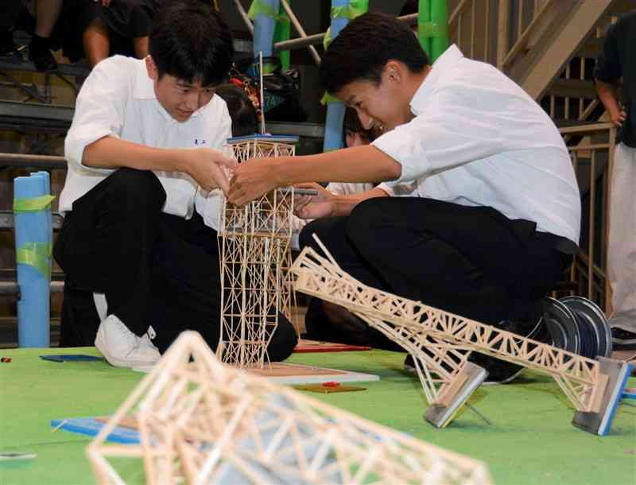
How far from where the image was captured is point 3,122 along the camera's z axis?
143 inches

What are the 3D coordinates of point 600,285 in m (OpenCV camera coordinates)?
(1.42, 0.22, 4.48)

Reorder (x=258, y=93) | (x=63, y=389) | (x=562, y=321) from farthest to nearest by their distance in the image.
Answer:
(x=258, y=93) > (x=562, y=321) > (x=63, y=389)

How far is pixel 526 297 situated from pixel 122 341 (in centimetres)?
87

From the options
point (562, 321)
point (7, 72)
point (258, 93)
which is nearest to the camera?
point (562, 321)

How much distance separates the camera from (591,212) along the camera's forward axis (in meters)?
4.05

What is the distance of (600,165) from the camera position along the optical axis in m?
4.62

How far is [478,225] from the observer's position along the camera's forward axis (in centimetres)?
180

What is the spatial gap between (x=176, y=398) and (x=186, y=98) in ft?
5.06

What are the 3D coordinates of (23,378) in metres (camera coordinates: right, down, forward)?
(-0.60, 0.28, 1.82)

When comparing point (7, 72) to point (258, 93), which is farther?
point (7, 72)

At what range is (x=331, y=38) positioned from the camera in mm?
3250

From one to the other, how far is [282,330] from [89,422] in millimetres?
921

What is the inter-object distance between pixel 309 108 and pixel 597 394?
4.61 meters

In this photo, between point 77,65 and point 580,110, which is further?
point 580,110

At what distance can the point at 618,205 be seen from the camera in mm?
3127

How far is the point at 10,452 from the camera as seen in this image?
1.11 meters

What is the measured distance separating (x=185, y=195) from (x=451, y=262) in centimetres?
67

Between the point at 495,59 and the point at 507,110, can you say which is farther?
the point at 495,59

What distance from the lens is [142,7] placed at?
320 cm

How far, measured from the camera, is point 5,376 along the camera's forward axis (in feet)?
6.01

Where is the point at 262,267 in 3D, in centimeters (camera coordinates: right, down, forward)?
(-11, 5, 182)

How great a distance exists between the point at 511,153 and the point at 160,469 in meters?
1.48
